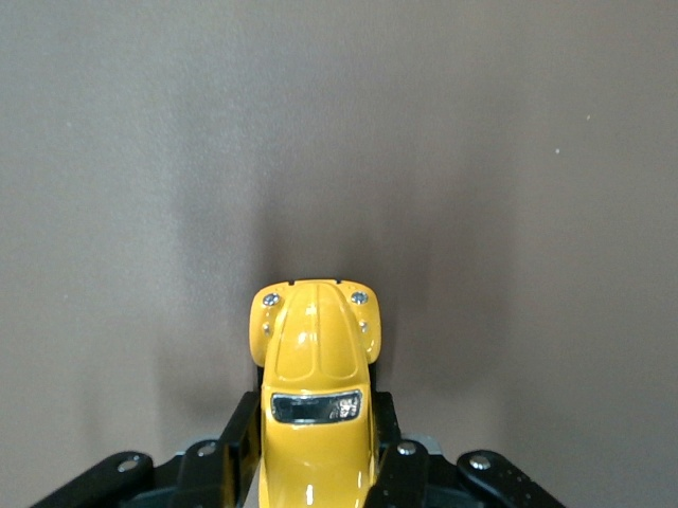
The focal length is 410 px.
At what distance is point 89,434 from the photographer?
156mm

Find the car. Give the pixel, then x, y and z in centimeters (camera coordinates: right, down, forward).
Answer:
[315,361], at (-0.9, 3.3, 13.1)

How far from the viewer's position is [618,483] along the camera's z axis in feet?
0.610

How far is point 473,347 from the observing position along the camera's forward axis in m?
0.171

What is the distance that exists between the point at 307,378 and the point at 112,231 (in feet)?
0.294

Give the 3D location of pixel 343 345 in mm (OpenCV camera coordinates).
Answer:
(0, 28, 134)

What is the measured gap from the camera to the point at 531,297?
171 mm

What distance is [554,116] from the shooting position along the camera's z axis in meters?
0.164

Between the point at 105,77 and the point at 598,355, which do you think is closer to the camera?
the point at 105,77

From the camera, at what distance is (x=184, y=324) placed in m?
0.156

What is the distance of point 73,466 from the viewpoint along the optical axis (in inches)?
6.19

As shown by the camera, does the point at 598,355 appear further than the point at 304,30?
Yes

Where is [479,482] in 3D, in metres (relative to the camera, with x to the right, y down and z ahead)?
(0.033, 0.055, 0.099)

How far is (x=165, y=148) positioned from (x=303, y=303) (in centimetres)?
7.6

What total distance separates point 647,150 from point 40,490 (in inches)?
10.95

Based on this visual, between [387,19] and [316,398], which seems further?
[387,19]

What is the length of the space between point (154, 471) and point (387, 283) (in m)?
0.100

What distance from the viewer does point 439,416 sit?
6.79 inches
